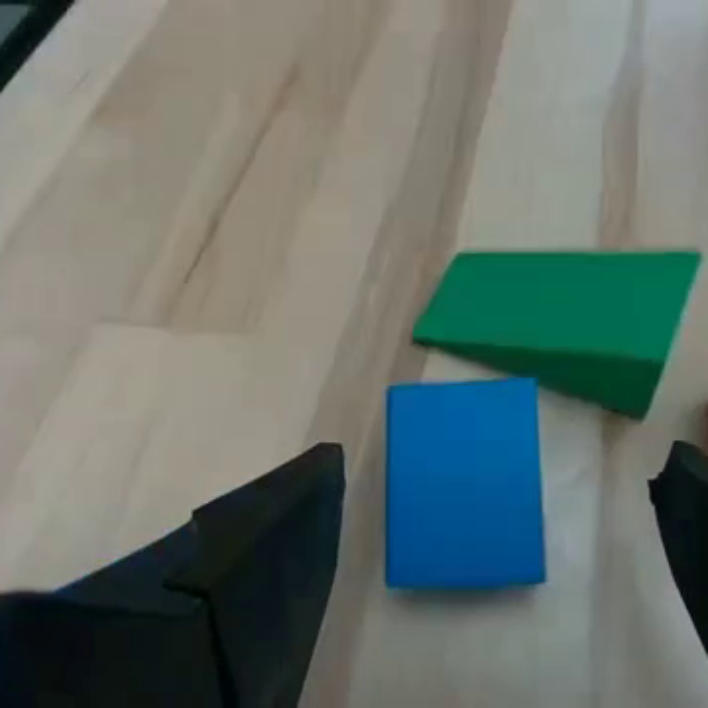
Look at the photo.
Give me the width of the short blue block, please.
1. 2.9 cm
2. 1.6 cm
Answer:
1
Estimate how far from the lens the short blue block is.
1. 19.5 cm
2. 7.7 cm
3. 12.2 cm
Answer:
3
